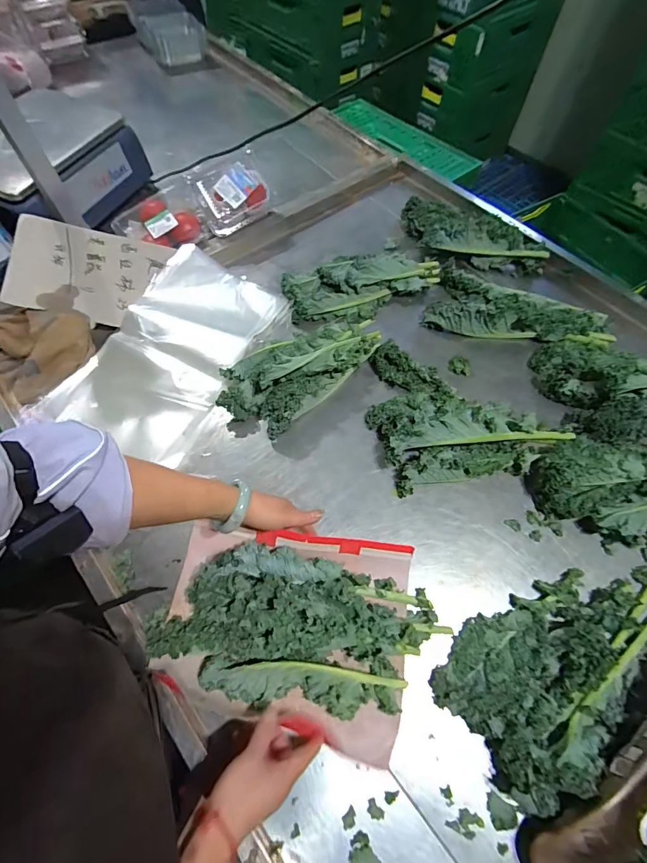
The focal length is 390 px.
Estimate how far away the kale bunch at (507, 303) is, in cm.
82.5
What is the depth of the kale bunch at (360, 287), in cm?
85.4
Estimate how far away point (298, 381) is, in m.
0.685
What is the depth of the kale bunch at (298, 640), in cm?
51.3
